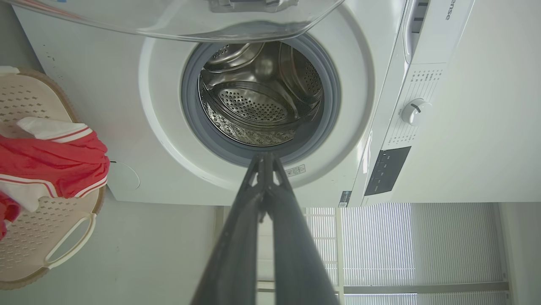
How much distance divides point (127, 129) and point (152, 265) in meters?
0.69

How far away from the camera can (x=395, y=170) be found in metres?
0.54

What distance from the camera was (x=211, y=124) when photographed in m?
0.52

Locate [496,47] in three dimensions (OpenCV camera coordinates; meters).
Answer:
(0.443, -0.190, 0.375)

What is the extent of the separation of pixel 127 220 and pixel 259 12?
77.8 cm

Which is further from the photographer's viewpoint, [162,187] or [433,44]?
[162,187]

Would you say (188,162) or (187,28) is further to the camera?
(188,162)

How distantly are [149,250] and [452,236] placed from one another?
1.94 metres

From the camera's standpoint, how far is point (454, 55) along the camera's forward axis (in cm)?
38.5

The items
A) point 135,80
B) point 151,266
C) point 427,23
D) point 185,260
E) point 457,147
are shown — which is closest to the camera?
point 427,23

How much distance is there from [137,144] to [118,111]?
0.09 m

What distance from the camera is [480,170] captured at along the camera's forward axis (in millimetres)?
559

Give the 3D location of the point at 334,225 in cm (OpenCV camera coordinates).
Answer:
(56.9, 69.5, 179.9)

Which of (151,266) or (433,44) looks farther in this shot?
(151,266)

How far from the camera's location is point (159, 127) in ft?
1.59

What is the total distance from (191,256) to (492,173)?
143.4cm

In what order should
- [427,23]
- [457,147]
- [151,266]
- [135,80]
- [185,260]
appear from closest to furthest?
[427,23] → [135,80] → [457,147] → [151,266] → [185,260]

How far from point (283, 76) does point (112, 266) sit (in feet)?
2.87

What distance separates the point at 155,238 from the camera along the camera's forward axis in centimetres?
88.6

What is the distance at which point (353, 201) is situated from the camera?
1.928 feet

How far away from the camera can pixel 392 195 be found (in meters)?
0.60

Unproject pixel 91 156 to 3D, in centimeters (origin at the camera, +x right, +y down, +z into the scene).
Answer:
(-34.3, 2.0, 39.2)

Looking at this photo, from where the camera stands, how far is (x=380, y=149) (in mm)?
496
